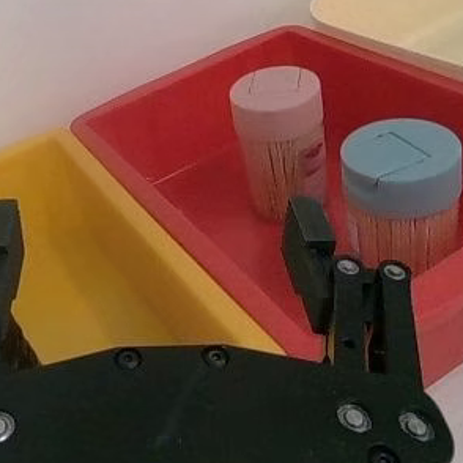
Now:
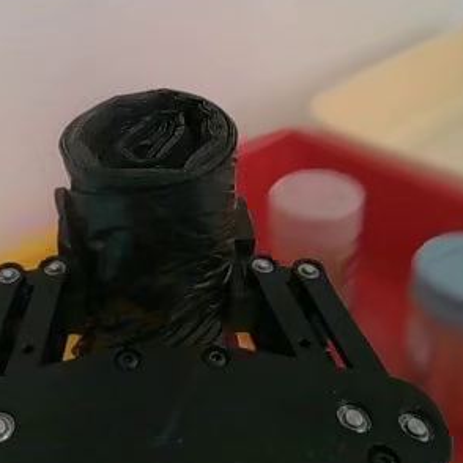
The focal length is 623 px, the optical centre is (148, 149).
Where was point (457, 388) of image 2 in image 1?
hidden
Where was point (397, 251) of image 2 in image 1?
hidden
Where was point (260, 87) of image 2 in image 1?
out of view
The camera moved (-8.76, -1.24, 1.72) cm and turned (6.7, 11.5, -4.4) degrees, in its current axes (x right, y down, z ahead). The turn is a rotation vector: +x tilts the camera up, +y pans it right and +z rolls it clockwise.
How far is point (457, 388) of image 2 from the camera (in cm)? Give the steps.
Same point in image 1: hidden, so can't triangulate
Depth ~ 26.8 cm
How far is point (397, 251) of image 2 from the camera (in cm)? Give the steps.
Same point in image 1: hidden, so can't triangulate
Depth ~ 36.5 cm
